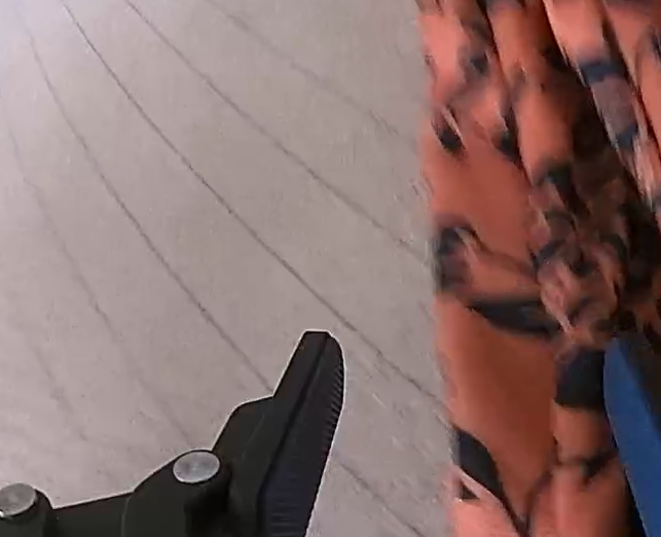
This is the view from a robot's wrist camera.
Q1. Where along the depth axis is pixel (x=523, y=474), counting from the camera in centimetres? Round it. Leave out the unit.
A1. 12

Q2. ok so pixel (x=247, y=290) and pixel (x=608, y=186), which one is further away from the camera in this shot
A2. pixel (x=247, y=290)

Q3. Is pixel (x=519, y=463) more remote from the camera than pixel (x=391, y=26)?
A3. no

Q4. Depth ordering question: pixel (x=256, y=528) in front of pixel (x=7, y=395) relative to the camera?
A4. yes

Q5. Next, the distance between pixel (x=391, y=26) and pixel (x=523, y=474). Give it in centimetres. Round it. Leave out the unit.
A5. 21

